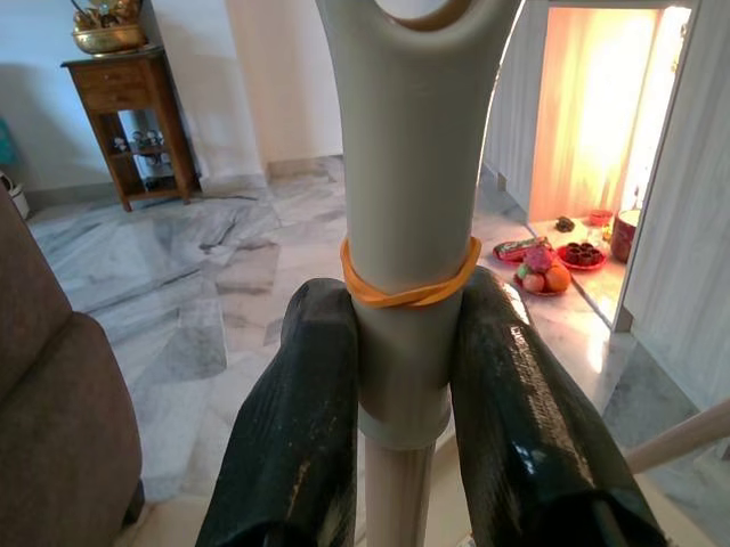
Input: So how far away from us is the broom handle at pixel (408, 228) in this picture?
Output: 0.069 m
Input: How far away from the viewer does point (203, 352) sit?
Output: 1.305 m
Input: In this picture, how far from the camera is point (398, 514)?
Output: 0.125 m
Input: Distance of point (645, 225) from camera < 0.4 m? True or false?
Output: false
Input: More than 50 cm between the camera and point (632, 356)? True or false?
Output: true
